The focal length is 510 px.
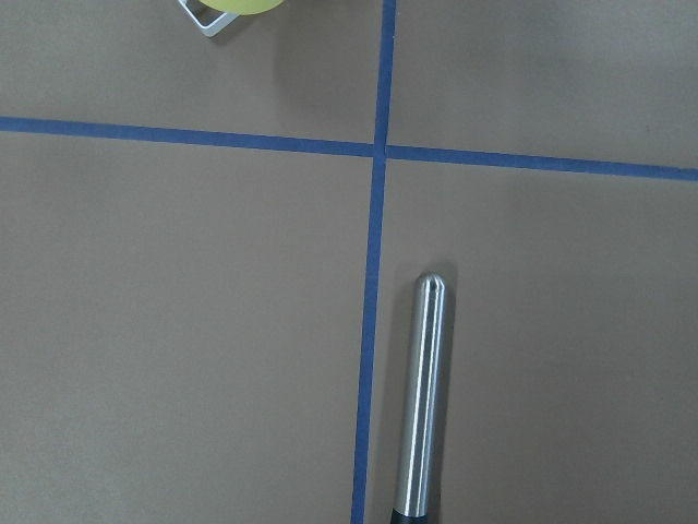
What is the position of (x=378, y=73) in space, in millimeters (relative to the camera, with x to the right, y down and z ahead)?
(22, -140, 371)

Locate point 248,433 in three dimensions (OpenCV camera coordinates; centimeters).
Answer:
(-7.4, 12.4, 37.2)

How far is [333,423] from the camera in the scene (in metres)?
0.376

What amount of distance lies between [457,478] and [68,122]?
0.384 meters

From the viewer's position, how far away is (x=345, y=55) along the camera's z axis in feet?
1.209

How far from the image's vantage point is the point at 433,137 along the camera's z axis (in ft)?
1.230

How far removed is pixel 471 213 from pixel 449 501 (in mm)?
218

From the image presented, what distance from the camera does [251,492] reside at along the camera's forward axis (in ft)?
1.224

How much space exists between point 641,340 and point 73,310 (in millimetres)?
423

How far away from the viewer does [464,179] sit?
1.238ft

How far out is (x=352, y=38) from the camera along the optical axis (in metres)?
0.369

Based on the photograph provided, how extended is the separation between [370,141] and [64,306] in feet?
0.816

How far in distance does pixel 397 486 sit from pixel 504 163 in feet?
0.831

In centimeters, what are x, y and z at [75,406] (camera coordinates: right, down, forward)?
(-19.6, 10.1, 36.3)

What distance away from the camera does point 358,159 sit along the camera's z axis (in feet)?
1.219

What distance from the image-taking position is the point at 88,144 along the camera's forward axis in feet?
1.175

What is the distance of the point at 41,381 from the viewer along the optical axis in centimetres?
36.1

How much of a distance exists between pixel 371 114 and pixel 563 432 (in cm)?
28.1
